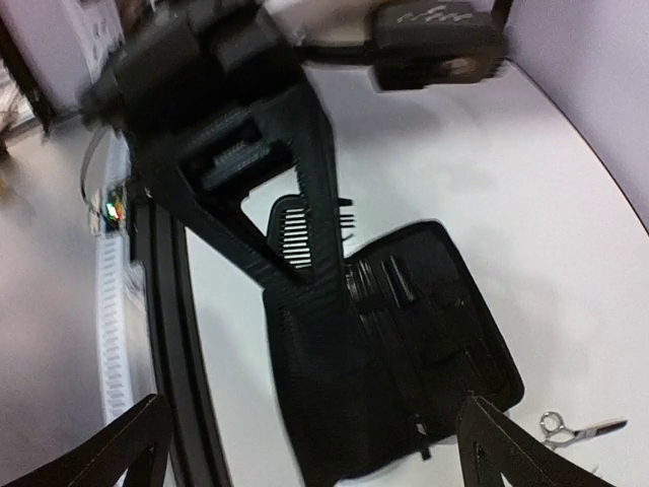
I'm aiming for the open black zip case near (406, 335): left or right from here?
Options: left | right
right
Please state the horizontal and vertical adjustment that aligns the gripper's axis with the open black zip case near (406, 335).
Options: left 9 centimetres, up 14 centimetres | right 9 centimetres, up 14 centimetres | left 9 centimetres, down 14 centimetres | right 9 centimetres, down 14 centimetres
right 9 centimetres, down 14 centimetres
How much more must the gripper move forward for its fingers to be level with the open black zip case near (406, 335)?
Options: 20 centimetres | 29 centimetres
20 centimetres
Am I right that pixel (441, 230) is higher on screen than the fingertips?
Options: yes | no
yes
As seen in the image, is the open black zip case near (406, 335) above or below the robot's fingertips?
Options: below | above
above
